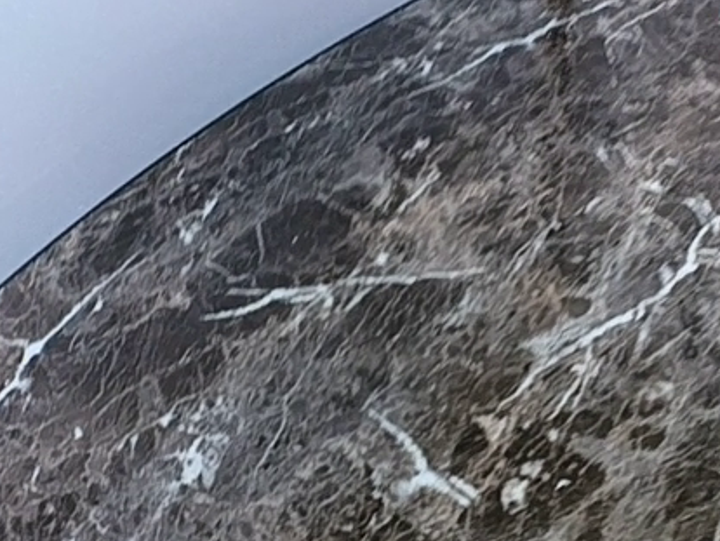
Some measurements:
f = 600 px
camera distance difference the spot at pixel (553, 322) vs the spot at pixel (420, 522) - 5 cm.
depth to the spot at pixel (620, 23) - 50 cm.
camera-nearest of the spot at pixel (289, 183) and the spot at pixel (468, 296) - The spot at pixel (468, 296).
